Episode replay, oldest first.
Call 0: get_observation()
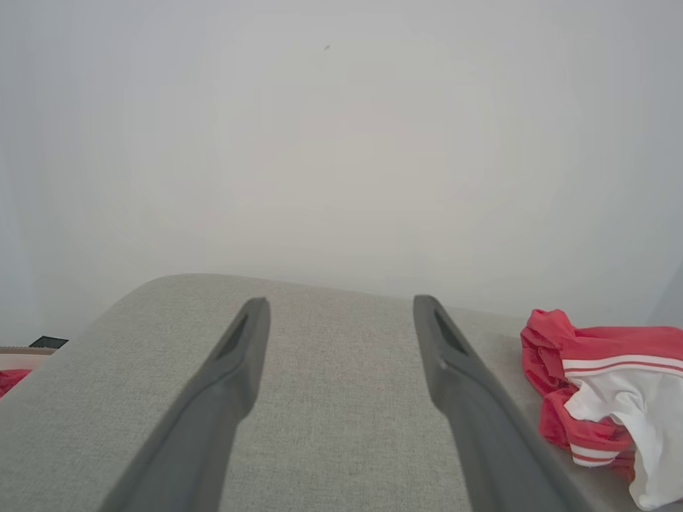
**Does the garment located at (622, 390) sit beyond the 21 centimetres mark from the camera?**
Yep

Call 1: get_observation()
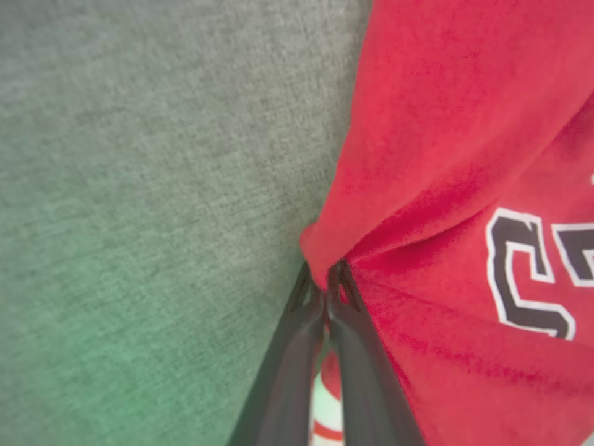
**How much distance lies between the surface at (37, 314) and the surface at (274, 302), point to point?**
5.2 centimetres

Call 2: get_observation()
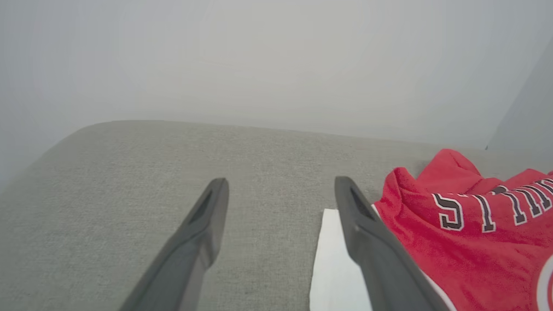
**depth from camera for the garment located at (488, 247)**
24.8 centimetres

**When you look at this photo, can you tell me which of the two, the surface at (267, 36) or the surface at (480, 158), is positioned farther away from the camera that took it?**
The surface at (267, 36)

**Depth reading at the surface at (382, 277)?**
6.5 centimetres

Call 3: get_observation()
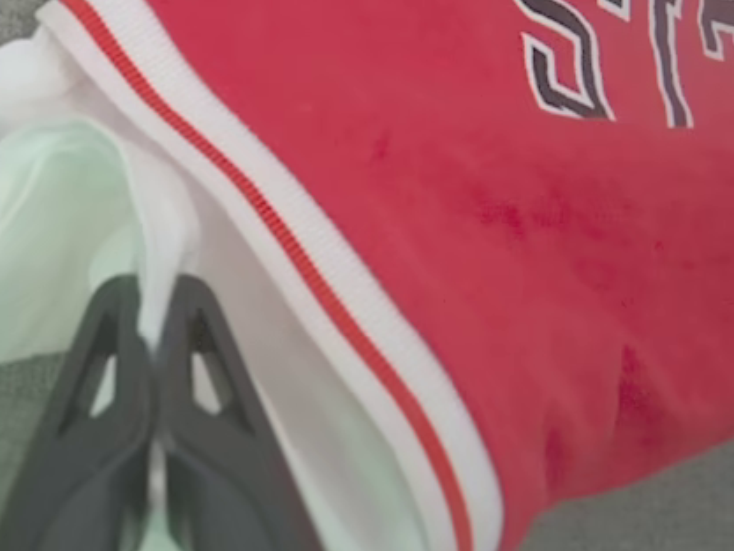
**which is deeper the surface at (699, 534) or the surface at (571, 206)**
The surface at (699, 534)

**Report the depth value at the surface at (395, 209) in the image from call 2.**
28.3 centimetres

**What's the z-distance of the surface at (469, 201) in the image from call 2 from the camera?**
26.2 centimetres

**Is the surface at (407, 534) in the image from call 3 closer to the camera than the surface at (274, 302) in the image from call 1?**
Nope

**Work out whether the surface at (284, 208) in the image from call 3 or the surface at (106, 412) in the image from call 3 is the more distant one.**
The surface at (284, 208) in the image from call 3

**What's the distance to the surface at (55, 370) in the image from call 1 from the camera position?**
7.2 centimetres

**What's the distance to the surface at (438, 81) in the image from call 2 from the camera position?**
63.5 centimetres

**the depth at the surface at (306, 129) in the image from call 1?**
7.5 centimetres

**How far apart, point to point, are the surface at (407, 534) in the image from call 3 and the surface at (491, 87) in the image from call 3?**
10.0 centimetres

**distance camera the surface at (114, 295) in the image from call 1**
7.1 centimetres

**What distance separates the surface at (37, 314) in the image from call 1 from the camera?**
6.8 centimetres

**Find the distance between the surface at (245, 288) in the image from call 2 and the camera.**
22.8 centimetres

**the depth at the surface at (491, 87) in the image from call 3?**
18.5 centimetres

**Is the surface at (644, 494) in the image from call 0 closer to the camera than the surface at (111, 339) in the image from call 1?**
Nope

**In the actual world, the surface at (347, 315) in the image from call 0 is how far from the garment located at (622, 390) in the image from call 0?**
30.0 centimetres

